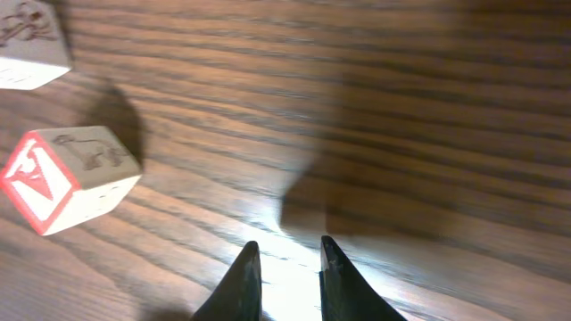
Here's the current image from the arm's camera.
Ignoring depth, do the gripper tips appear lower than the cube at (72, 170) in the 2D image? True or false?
True.
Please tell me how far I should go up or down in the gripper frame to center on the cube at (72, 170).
2.6 centimetres up.
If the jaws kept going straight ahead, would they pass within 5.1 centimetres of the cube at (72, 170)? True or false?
False.
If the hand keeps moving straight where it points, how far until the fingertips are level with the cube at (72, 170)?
Roughly 1.7 centimetres.
